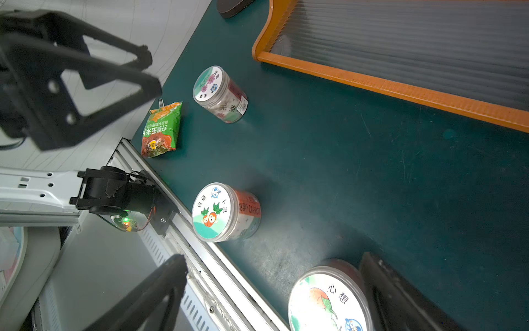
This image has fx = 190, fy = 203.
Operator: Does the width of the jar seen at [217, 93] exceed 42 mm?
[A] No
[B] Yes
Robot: B
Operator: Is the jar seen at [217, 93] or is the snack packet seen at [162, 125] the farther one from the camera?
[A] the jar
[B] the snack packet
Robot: B
